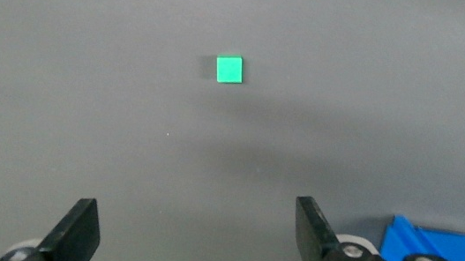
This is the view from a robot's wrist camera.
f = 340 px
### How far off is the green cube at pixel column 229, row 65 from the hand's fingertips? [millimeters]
360 mm

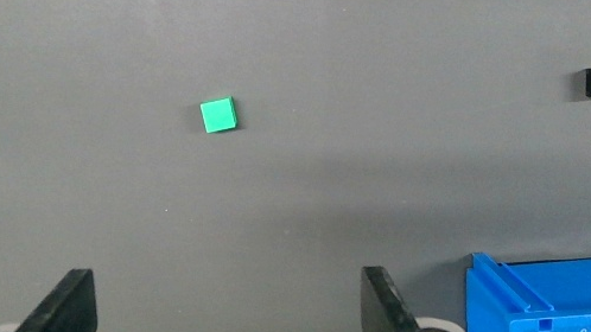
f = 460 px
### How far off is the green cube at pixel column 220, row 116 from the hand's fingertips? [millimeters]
410 mm

